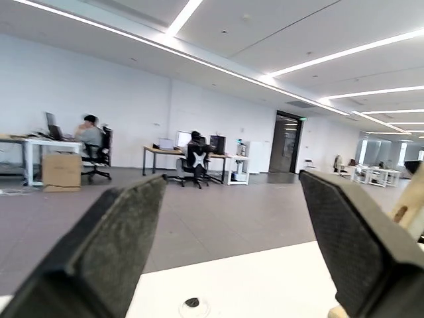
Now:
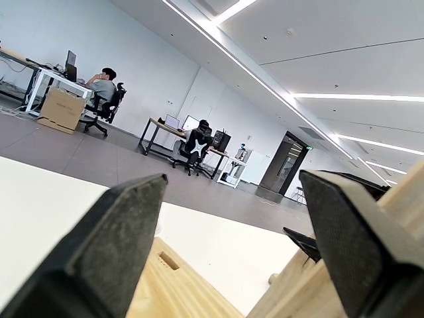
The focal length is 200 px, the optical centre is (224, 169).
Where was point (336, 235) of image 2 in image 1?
on the gripper
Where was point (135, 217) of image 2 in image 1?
on the gripper
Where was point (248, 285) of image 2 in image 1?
out of view
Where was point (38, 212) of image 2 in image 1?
out of view
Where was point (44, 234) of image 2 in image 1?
out of view
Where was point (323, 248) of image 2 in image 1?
on the gripper
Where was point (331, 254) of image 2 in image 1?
on the gripper
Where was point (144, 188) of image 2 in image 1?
on the gripper
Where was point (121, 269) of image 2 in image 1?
on the gripper
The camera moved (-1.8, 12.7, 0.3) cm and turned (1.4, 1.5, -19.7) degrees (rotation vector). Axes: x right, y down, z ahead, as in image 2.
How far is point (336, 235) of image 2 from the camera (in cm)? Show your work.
In image 1: it moves with the camera, so can't triangulate
Depth by eye ≈ 6.8 cm
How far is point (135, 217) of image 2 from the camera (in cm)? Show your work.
In image 1: it moves with the camera, so can't triangulate
Depth by eye ≈ 6.7 cm
